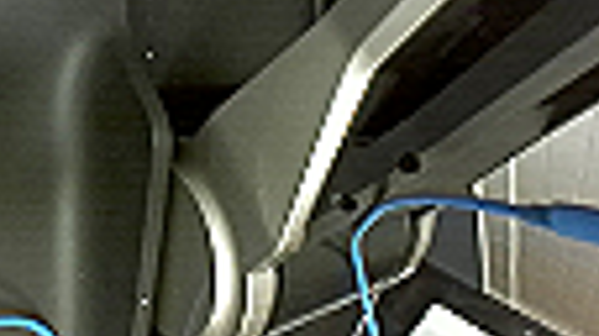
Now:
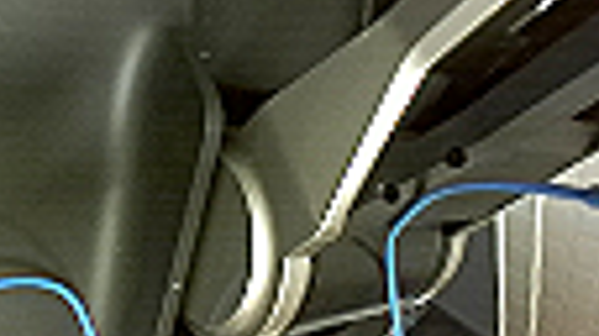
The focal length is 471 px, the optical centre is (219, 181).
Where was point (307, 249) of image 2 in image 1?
[269, 263]
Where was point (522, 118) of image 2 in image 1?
[473, 121]
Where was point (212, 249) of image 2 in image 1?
[177, 264]
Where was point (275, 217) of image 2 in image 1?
[234, 233]
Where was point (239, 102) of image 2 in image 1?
[194, 105]
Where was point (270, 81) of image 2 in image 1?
[223, 76]
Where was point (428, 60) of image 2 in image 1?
[375, 60]
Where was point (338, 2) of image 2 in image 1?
out of view
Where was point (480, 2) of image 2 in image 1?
out of view
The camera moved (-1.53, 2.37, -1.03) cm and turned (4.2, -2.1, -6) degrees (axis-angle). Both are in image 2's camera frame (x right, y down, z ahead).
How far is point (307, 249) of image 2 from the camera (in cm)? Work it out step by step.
In image 1: (269, 263)
Lens distortion: small
With the camera's turn undone = (269, 263) rotated by (-4.2, 2.1, 6) degrees = (277, 305)
Disparity in y = 305 - 249 = 56 px
Pixels from centre = 305 - 181 = 124 px
Depth = (focal length * move down - pixels from centre * move ahead) / disparity = (471 * 2.37 - 124 * (-1.03)) / 56 = (1116.27 - (-127.72)) / 56 = 1243.99 / 56 = 22.2 cm
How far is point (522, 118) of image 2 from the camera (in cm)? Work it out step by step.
In image 1: (473, 121)
Lens distortion: small
With the camera's turn undone = (473, 121) rotated by (-4.2, 2.1, 6) degrees = (498, 183)
Disparity in y = 183 - 118 = 65 px
Pixels from centre = 183 - 181 = 2 px
Depth = (focal length * move down - pixels from centre * move ahead) / disparity = (471 * 2.37 - 2 * (-1.03)) / 65 = (1116.27 - (-2.06)) / 65 = 1118.33 / 65 = 17.2 cm
